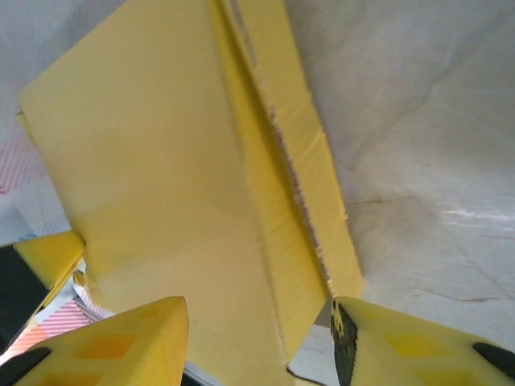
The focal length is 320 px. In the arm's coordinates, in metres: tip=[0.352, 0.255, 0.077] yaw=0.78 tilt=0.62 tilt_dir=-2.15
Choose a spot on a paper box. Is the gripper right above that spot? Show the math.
Paper box: pixel (178, 134)
Spot straight below the gripper: (313, 244)
Offset right in the image ≈ -0.054 m
Offset up in the image ≈ 0.035 m
Image right, in the arm's axes = (cos(yaw), sin(yaw)) = (cos(0.78), sin(0.78)) = (0.711, 0.703)
Image up, in the arm's axes = (-sin(yaw), cos(yaw)) = (-0.703, 0.711)
Move = offset right × image right + offset up × image up = -0.054 × (0.711, 0.703) + 0.035 × (-0.703, 0.711) = (-0.063, -0.013) m
Goal = tip + move = (0.352, 0.255) + (-0.063, -0.013) = (0.289, 0.242) m
Length of the move = √((-0.063)² + (-0.013)²) = 0.064 m
Lined up (within 0.02 m)? 0.064 ≥ 0.02, so no
